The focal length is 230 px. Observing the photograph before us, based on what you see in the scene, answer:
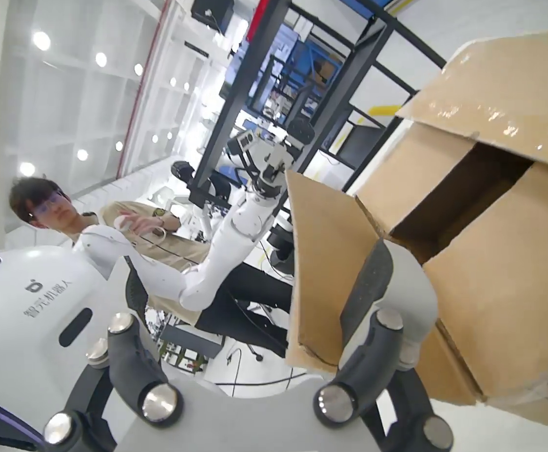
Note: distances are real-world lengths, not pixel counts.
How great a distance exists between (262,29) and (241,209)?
0.594 metres

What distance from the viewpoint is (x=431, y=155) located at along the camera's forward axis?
0.262 metres

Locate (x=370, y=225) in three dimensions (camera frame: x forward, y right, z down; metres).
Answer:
(0.298, 0.117, 0.002)

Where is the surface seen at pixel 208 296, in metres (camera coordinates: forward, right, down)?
(0.695, -0.203, 0.222)

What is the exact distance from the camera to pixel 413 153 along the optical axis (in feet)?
0.942

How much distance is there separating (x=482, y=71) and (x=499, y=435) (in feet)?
1.178

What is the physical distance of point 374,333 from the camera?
0.220 ft

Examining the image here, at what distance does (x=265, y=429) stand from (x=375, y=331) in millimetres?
39

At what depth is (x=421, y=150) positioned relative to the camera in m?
0.277

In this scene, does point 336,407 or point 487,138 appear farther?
point 487,138

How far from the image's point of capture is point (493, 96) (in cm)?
19.7

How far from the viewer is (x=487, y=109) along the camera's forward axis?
195mm

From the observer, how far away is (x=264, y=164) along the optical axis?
1.692ft

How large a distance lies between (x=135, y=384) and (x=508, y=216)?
0.775ft

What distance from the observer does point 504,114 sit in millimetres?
177

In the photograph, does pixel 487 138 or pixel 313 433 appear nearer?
pixel 313 433

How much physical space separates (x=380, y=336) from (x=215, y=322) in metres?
1.032

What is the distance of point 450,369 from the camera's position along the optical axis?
0.490 ft

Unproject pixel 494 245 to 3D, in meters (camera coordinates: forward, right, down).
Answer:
(0.167, 0.156, 0.014)

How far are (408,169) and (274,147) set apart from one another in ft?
0.851
